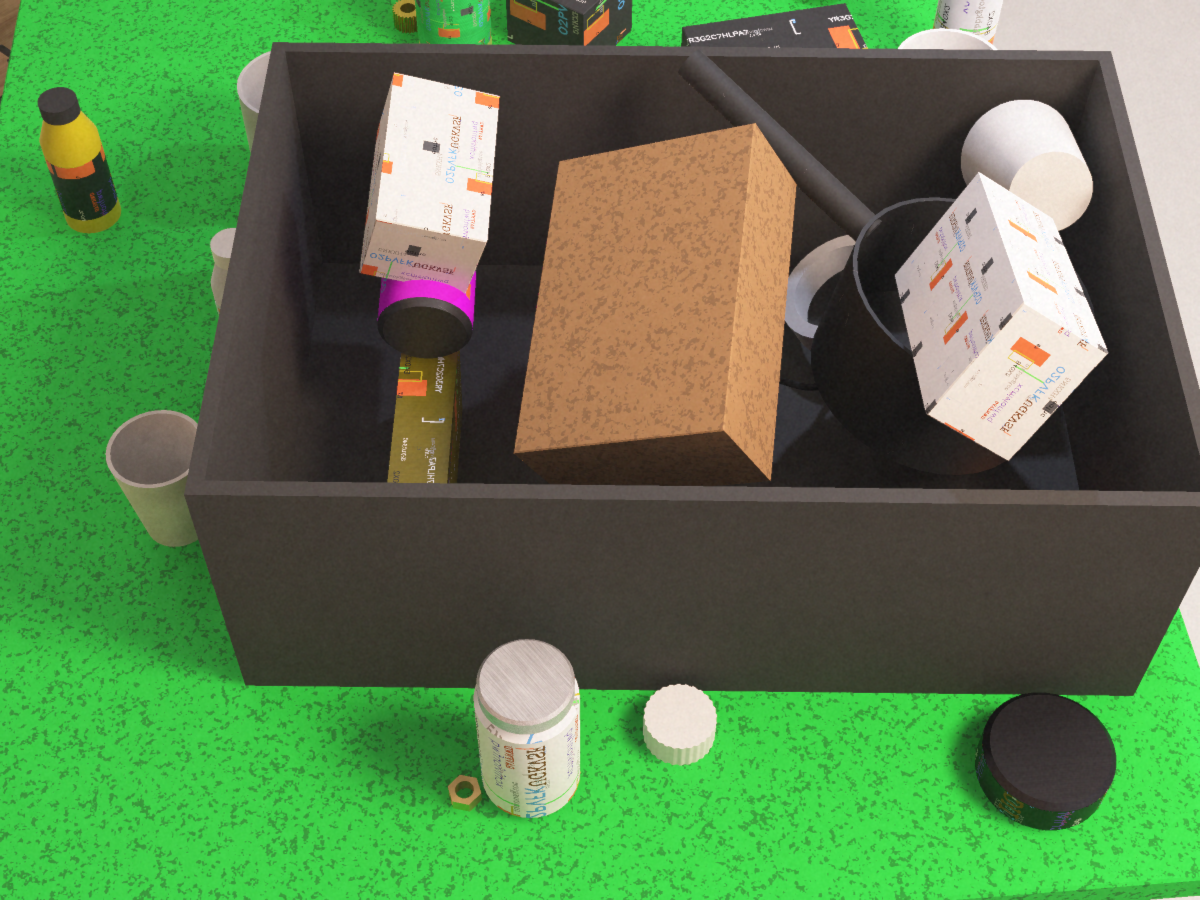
What distance separates the cap near (679, 724) from the box near (430, 183)? Tell me briefly.
I'd say 39.3 cm.
What's the range from the camera to the cup near (156, 461)? Tell me briefly.
It's roughly 121.9 cm from the lens.
what is distance of the box near (430, 183) to the camera
Tell me briefly.
Estimated at 113.6 cm.
